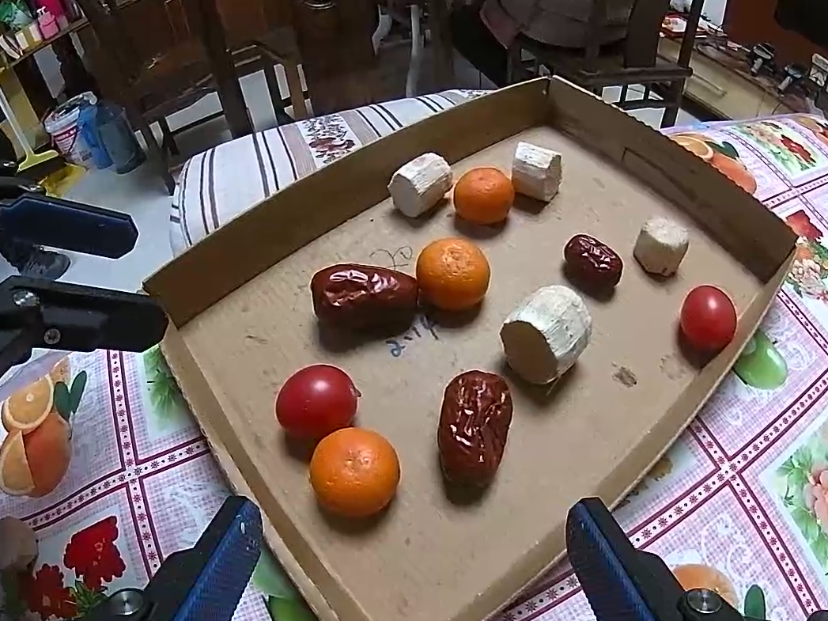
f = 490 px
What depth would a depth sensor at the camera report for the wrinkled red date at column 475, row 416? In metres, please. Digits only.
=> 0.178
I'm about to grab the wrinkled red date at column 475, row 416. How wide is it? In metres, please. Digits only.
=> 0.027
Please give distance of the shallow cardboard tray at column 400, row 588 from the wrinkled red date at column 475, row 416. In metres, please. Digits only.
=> 0.071
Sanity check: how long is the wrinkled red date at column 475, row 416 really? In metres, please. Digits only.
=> 0.043
